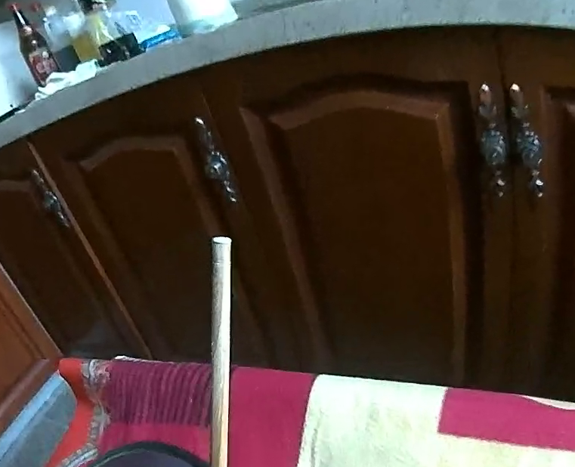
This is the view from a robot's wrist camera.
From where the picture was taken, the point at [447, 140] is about 22.2 in away.
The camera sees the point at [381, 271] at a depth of 28.0 in.
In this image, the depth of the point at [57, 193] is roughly 34.0 in.
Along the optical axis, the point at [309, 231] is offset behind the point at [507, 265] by 4.0 in.
